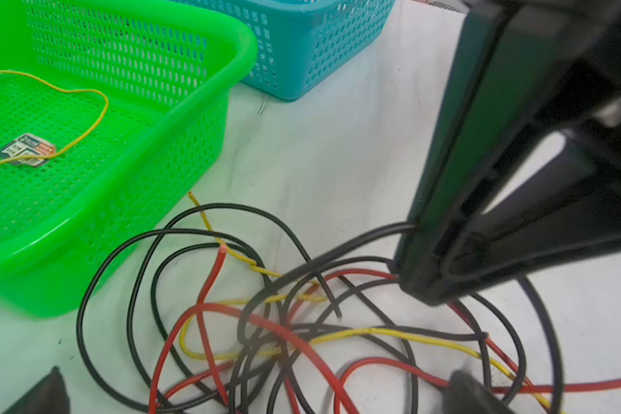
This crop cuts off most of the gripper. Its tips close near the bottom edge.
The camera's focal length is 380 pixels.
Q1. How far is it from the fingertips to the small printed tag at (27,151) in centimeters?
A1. roughly 33.0 cm

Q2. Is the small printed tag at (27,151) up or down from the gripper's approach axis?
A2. down

